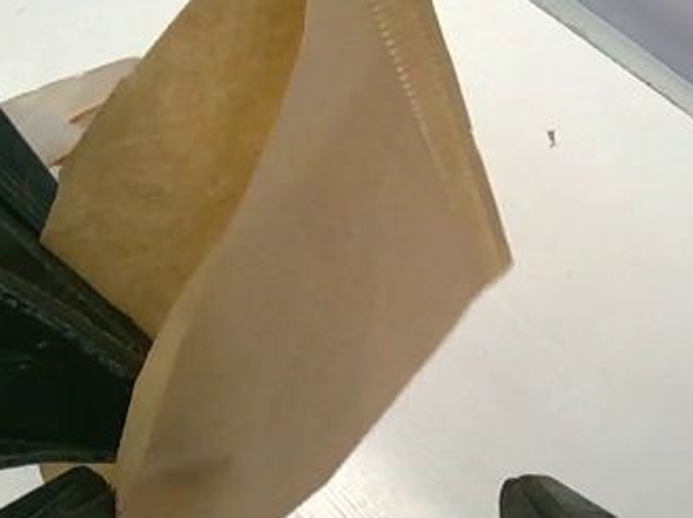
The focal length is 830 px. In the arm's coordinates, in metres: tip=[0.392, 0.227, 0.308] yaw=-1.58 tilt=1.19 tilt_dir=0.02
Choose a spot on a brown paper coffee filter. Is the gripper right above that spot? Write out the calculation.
Brown paper coffee filter: pixel (274, 196)
Going straight down, the gripper lands at: (308, 480)
Offset right in the picture ≈ 0.000 m
Offset up in the picture ≈ 0.026 m
Picture right, in the arm's axes = (cos(yaw), sin(yaw)) = (cos(-1.58), sin(-1.58)) = (-0.009, -1.000)
Picture up, in the arm's axes = (-sin(yaw), cos(yaw)) = (1.000, -0.009)
Move = offset right × picture right + offset up × picture up = 0.000 × (-0.009, -1.000) + 0.026 × (1.000, -0.009) = (0.026, 0.000) m
Goal = tip + move = (0.392, 0.227) + (0.026, 0.000) = (0.418, 0.227) m
Length of the move = √(0.026² + 0.000²) = 0.026 m
Lined up (within 0.02 m)? 0.026 ≥ 0.02, so no
